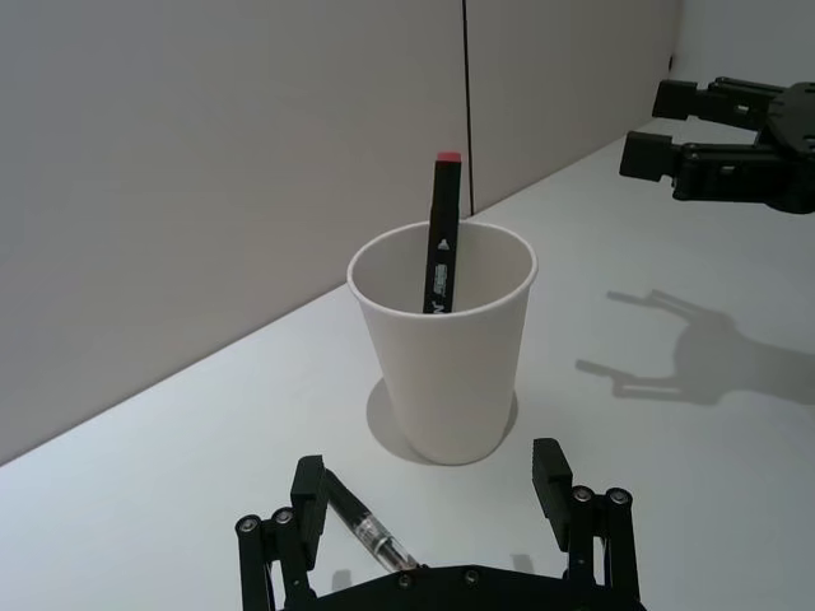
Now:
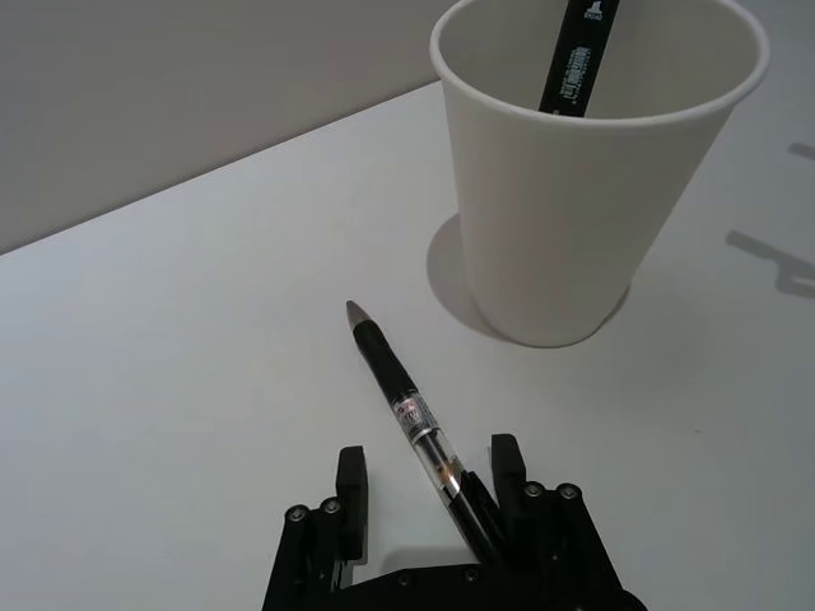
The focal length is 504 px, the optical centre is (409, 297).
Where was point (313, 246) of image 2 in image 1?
[276, 416]
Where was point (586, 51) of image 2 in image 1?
[444, 266]
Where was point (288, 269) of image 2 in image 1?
[258, 437]
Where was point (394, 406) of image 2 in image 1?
[355, 529]
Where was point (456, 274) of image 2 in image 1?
[389, 420]
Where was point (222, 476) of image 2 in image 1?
out of view
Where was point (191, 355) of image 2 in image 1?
[185, 519]
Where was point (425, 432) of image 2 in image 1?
[383, 541]
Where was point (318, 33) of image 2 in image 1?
[264, 258]
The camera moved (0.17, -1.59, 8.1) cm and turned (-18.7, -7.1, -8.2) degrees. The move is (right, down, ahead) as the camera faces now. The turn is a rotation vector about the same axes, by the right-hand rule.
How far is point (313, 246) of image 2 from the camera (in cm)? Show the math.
In image 1: (276, 416)
Lens distortion: small
Without the rotation = (276, 416) rotated by (18.7, 7.1, 8.2) degrees = (340, 234)
Parallax in x = 340 - 313 = 27 px
Pixels from centre = 340 - 409 = -69 px
Depth = (focal length * move right - pixels from centre * move ahead) / parallax = (504 * 0.17 - (-69) * 8.1) / 27 = (85.68 - (-558.9)) / 27 = 644.58 / 27 = 23.9 cm
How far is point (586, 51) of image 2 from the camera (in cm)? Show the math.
In image 1: (444, 266)
Lens distortion: small
Without the rotation = (444, 266) rotated by (18.7, 7.1, 8.2) degrees = (530, 100)
Parallax in x = 530 - 586 = -56 px
Pixels from centre = 530 - 409 = 121 px
Depth = (focal length * move right - pixels from centre * move ahead) / parallax = (504 * 0.17 - 121 * 8.1) / (-56) = (85.68 - 980.1) / (-56) = -894.42 / (-56) = 16.0 cm
